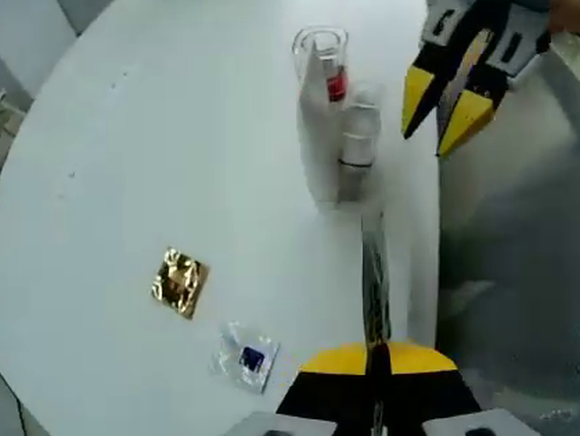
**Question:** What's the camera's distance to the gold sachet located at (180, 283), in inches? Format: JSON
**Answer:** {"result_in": 12.3}

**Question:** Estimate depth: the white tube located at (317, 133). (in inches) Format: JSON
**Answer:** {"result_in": 6.7}

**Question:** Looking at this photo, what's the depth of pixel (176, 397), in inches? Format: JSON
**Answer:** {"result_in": 10.6}

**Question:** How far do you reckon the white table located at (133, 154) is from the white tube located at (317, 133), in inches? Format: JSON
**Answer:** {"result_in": 13.7}

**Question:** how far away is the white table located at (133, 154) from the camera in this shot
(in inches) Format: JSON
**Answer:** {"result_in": 15.6}

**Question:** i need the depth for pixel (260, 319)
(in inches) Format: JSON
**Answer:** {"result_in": 11.2}

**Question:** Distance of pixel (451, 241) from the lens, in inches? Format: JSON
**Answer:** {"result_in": 11.1}

